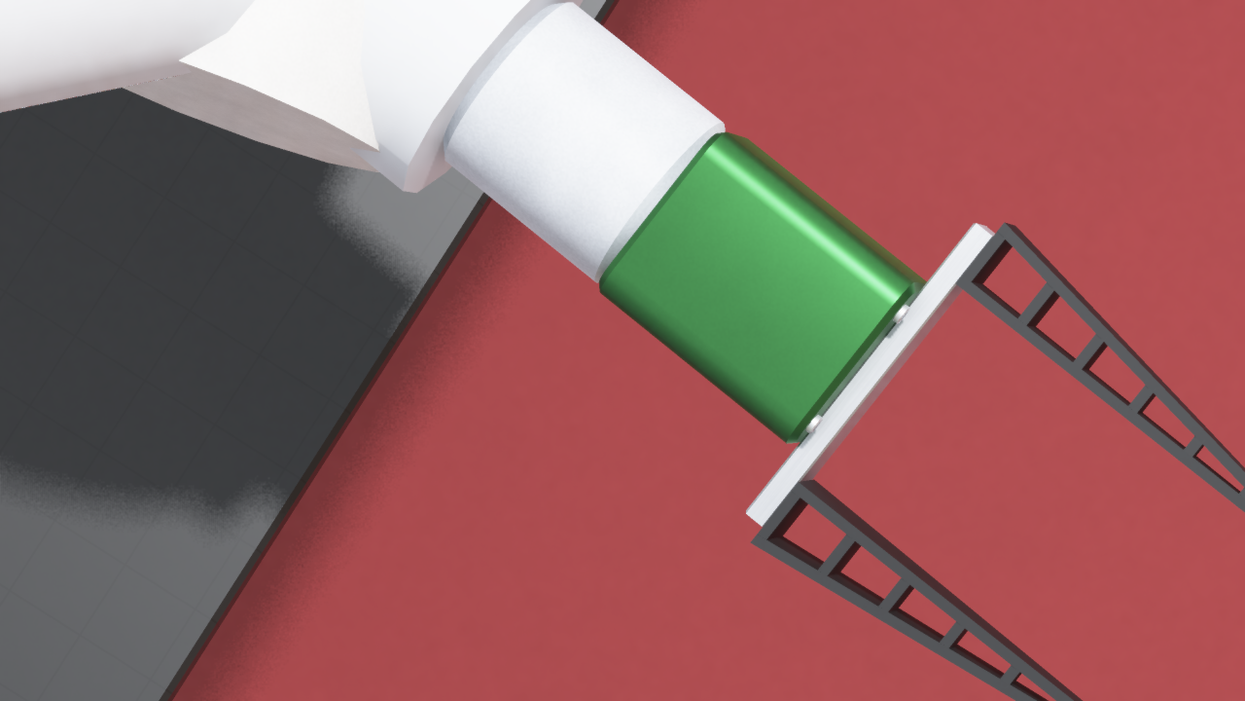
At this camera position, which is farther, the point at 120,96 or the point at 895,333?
the point at 120,96

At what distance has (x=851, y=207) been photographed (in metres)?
2.178

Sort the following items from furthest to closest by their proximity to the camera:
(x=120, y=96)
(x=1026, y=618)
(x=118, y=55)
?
(x=1026, y=618) → (x=120, y=96) → (x=118, y=55)

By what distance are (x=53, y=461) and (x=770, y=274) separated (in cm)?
32.5

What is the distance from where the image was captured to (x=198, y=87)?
1317 millimetres

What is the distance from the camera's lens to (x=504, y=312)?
2167 millimetres

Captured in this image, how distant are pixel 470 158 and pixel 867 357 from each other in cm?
10.9

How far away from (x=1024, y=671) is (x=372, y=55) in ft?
0.713

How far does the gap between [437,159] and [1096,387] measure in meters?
0.175

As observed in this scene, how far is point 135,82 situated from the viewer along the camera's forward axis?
1281 mm

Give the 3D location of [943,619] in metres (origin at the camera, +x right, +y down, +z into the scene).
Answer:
(0.130, 0.109, 2.164)

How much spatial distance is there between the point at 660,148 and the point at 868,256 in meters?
0.057

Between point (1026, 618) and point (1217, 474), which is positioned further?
point (1026, 618)

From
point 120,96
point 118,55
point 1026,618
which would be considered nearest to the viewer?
point 118,55

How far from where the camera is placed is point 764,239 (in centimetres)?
129.1

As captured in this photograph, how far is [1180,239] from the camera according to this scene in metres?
2.184

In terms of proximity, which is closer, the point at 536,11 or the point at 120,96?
the point at 536,11

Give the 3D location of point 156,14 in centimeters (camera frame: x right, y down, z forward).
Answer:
(-11.0, -7.9, 126.0)

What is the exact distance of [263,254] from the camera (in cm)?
155.1

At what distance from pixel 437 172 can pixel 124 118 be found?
23.1cm

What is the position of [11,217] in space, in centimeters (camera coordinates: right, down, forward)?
(-17.7, -3.8, 154.9)

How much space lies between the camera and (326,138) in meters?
1.325

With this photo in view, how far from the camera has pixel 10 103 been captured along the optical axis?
1248 millimetres
